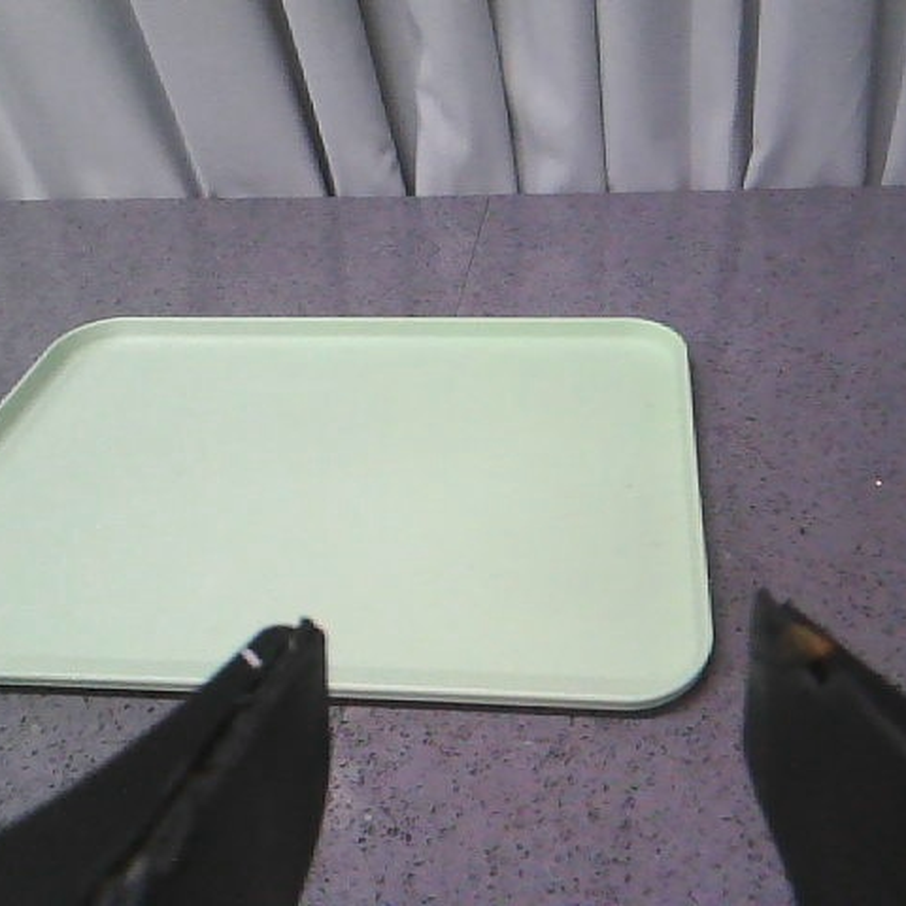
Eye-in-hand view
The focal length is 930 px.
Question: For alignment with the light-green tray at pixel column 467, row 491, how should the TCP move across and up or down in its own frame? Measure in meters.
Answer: 0.027 m left, then 0.113 m down

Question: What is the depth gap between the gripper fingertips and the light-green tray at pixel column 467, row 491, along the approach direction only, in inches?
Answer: around 12.2 in

